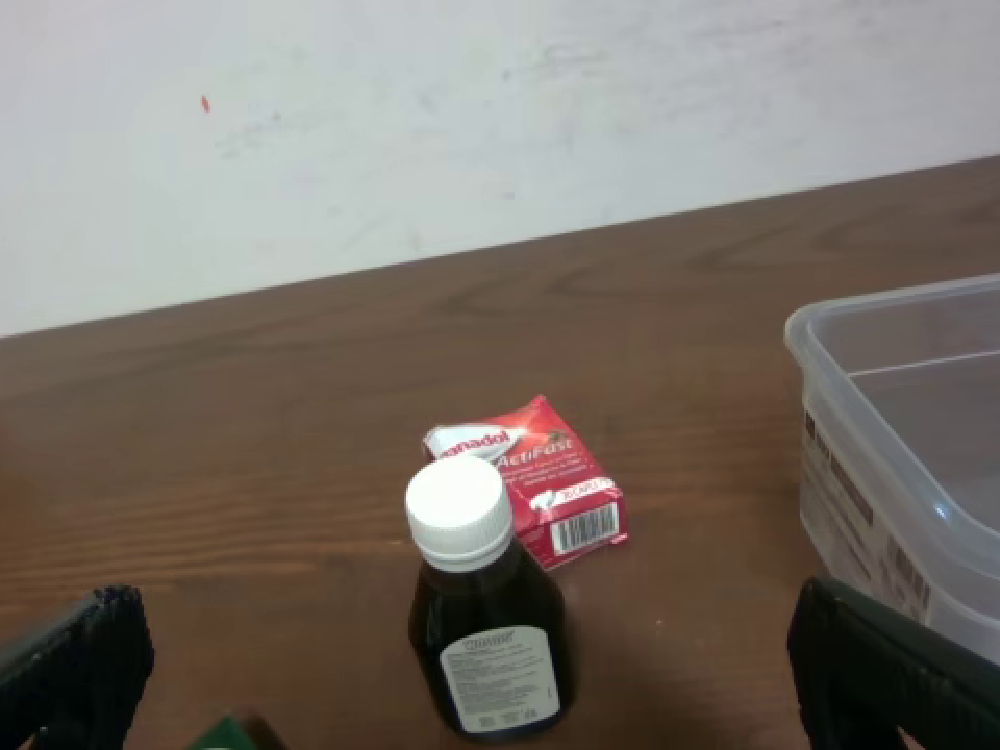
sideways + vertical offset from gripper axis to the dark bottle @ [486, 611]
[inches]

The gripper should go 0.4 inches right and 3.3 inches down.

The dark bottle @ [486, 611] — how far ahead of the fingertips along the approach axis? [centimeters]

8.3 centimeters or so.

